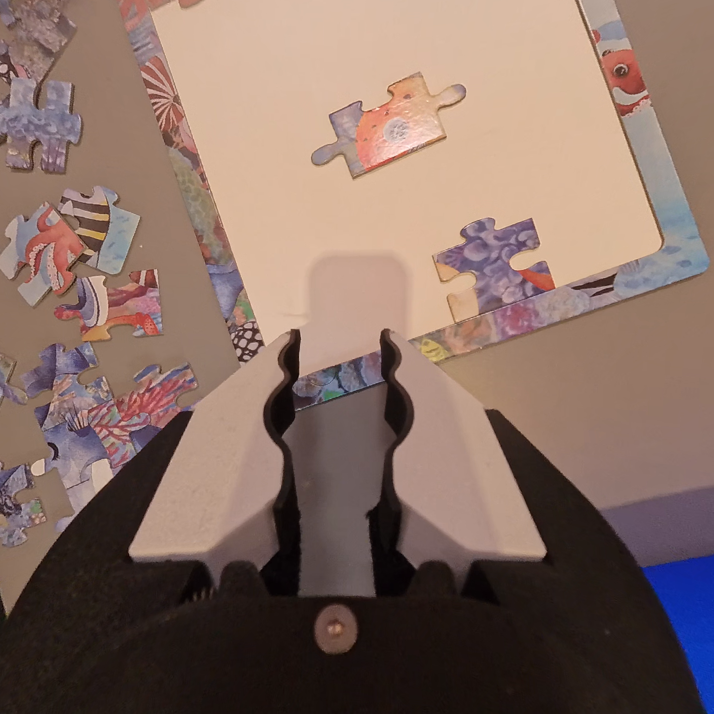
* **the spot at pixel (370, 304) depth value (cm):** 18
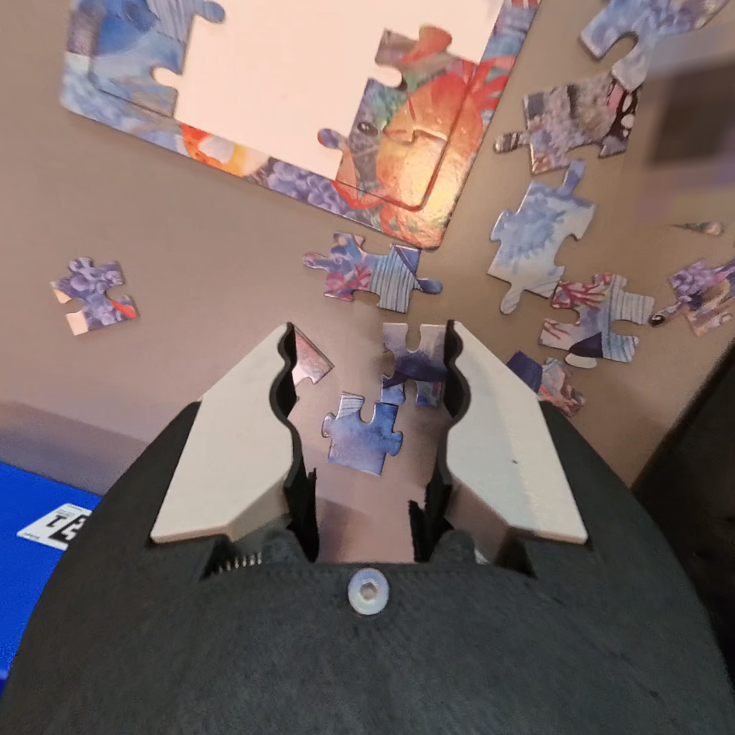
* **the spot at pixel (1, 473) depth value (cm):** 24
